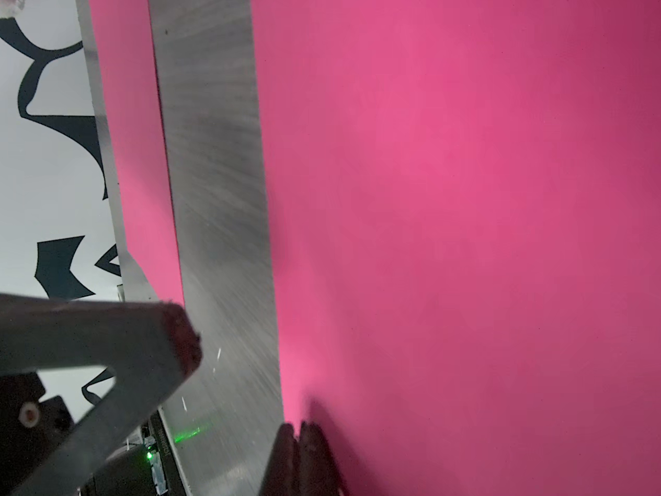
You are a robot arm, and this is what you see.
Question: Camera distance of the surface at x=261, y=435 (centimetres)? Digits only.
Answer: 13.3

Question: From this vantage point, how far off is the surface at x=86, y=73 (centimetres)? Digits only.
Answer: 44.0

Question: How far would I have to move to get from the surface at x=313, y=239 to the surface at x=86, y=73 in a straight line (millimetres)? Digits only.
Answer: 526

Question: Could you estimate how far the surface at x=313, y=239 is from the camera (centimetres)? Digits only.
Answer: 8.1

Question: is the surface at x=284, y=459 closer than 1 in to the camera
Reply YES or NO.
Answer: NO

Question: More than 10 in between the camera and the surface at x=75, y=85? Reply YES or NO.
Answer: YES

